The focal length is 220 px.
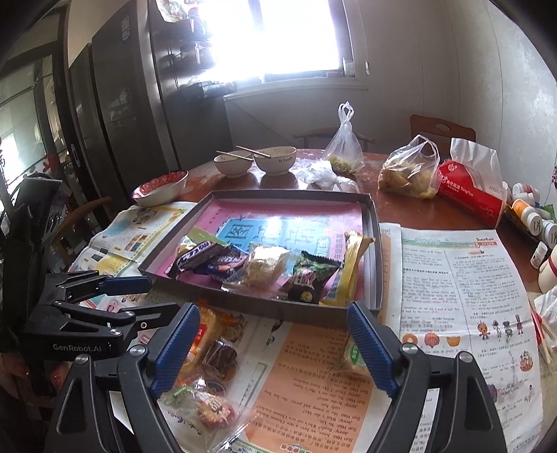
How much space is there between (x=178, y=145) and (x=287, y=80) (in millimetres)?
762

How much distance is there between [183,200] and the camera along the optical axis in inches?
20.63

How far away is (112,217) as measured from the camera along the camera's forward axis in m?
1.05

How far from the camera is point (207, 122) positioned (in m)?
1.15

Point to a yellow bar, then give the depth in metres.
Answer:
[352, 267], 0.209 metres

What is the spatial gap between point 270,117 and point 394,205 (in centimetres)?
116.2

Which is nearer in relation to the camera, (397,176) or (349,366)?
(349,366)

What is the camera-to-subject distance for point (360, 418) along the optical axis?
0.390 ft

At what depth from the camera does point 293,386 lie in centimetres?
15.5

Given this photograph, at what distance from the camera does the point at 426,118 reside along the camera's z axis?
855 mm

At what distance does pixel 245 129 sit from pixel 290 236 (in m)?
1.28

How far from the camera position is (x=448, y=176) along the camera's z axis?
1.174 feet

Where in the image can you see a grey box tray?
(375, 224)

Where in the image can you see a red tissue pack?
(469, 189)

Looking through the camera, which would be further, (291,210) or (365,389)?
(291,210)

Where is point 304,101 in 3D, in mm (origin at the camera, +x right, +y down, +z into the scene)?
(164, -775, 1188)

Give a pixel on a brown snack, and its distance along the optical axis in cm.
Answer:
(219, 358), 16.4 cm

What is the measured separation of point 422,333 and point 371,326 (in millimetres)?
155

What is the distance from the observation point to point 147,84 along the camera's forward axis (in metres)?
0.69

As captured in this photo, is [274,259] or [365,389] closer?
[365,389]

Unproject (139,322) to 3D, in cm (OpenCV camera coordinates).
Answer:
(-9.7, 6.4, 11.8)

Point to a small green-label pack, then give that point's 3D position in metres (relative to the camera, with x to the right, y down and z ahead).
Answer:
(354, 356), at (0.065, 0.107, 0.151)

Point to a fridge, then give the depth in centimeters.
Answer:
[135,104], 74.9 centimeters
